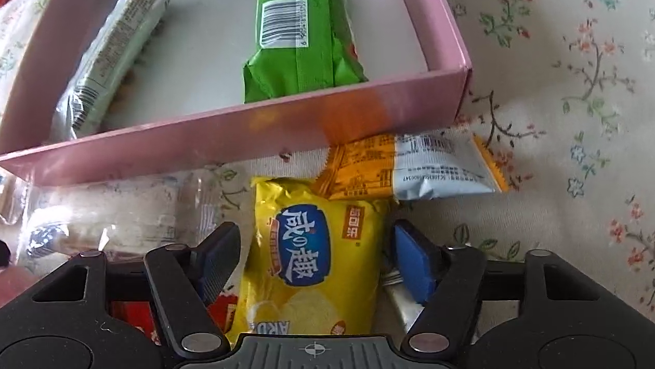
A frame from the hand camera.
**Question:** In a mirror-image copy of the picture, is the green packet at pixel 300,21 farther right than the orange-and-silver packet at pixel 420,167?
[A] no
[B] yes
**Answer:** [B]

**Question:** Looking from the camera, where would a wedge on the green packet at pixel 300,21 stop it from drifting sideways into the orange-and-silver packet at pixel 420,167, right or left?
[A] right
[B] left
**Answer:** [A]

